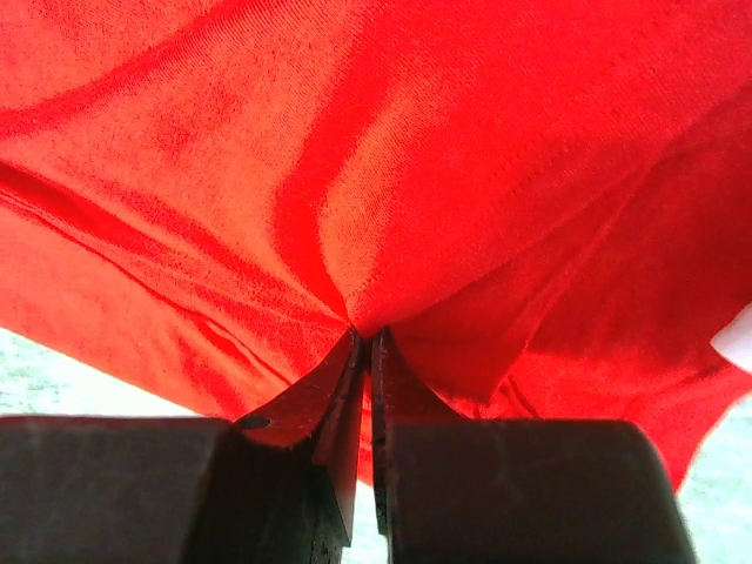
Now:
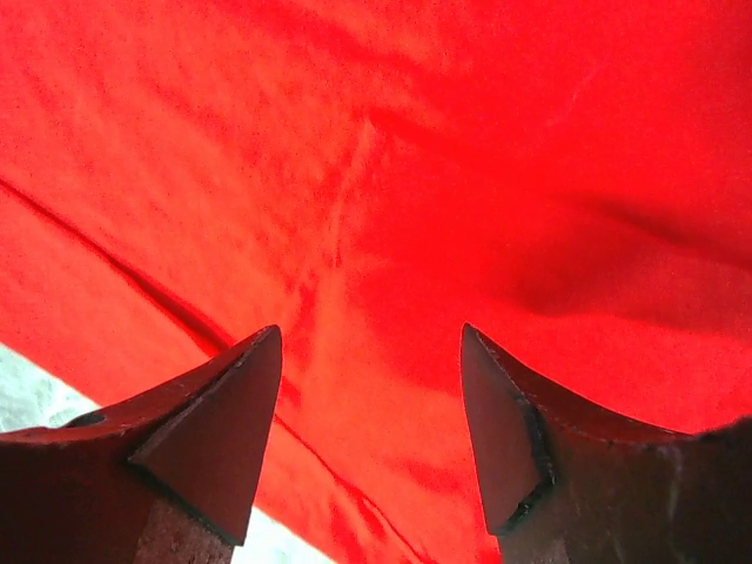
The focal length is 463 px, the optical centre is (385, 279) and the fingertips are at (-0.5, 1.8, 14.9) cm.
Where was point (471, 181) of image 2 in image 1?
out of view
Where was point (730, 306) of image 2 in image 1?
out of view
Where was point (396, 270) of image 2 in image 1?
out of view
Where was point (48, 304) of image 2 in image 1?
out of view
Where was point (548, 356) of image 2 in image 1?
out of view
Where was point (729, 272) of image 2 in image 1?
out of view
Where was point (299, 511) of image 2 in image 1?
[134, 354]
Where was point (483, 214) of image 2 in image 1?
out of view
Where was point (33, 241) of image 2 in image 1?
out of view
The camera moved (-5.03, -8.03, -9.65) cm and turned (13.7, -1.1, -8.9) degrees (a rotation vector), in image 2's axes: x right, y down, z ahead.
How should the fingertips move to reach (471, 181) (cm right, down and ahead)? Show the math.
Same point in image 1: out of view, so can't triangulate
Depth by eye ≈ 16.4 cm
Right of the camera = (x − centre x) × depth ÷ focal length = (471 − 385) × 16.4 ÷ 463 = 3.0 cm
Down from the camera = (y − centre y) × depth ÷ focal length = (181 − 279) × 16.4 ÷ 463 = -3.5 cm
From the fingertips = (right, down, depth) − fingertips = (3.0, -3.5, 16.4) − (-0.5, 1.8, 14.9) = (3.5, -5.3, 1.5) cm
Would the fingertips close on that exact spot? no
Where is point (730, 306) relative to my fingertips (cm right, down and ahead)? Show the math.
Same point in image 1: out of view, so can't triangulate
Depth by eye ≈ 15.4 cm
Right of the camera = (x − centre x) × depth ÷ focal length = (730 − 385) × 15.4 ÷ 463 = 11.5 cm
Down from the camera = (y − centre y) × depth ÷ focal length = (306 − 279) × 15.4 ÷ 463 = 0.9 cm
From the fingertips = (right, down, depth) − fingertips = (11.5, 0.9, 15.4) − (-0.5, 1.8, 14.9) = (12.0, -0.9, 0.5) cm
Would the fingertips close on that exact spot? no
